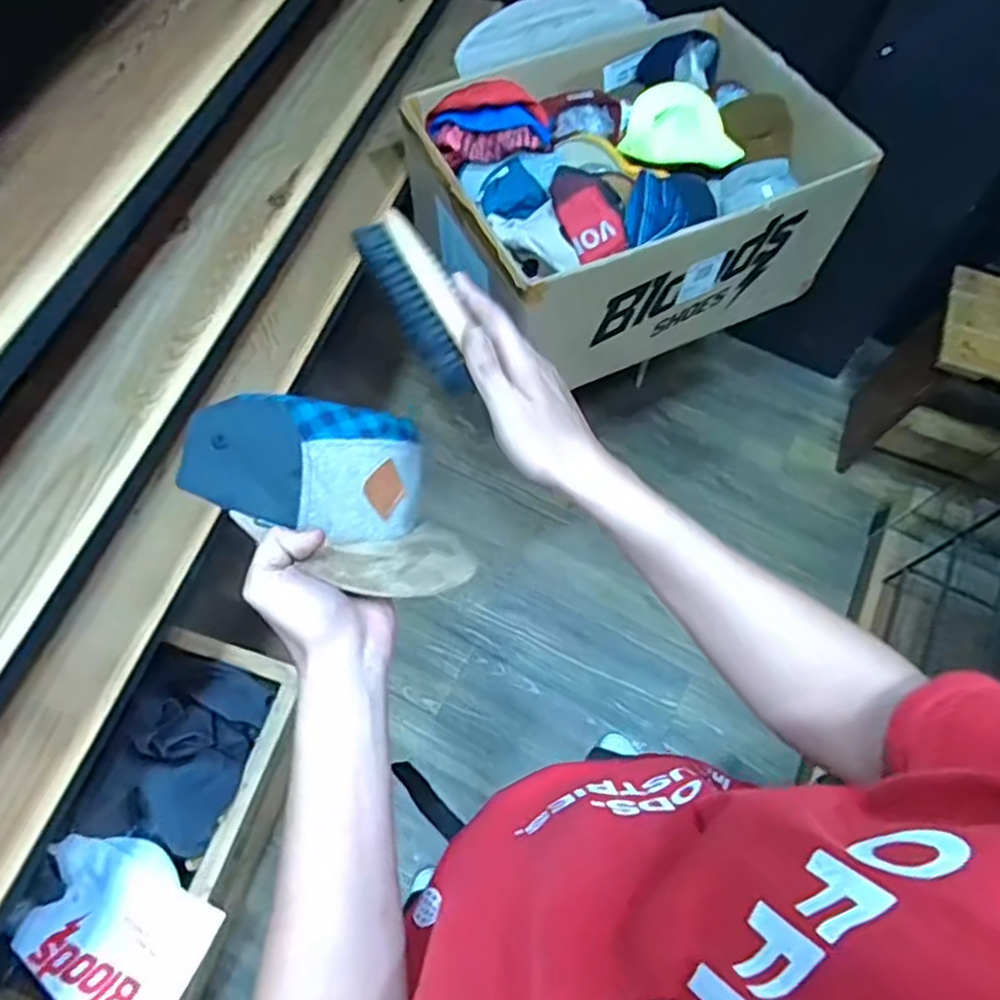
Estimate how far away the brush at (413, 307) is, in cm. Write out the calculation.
Edges: (375, 220), (472, 385)
Real size across the line of sight ≈ 13.0 cm
Size in pixels = √((472 - 375)² + (385 - 220)²) = 191 px
Focal length ≈ 680 px
Depth = focal length · real size / size in pixels = 680 · 13.0 / 191 = 46.3 cm
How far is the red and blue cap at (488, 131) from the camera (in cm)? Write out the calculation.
Edges: (428, 134), (545, 108)
Real size across the line of sight ≈ 20.5 cm
Size in pixels = √((545 - 428)² + (134 - 108)²) = 120 px
Depth = focal length · real size / size in pixels = 680 · 20.5 / 120 = 116.2 cm
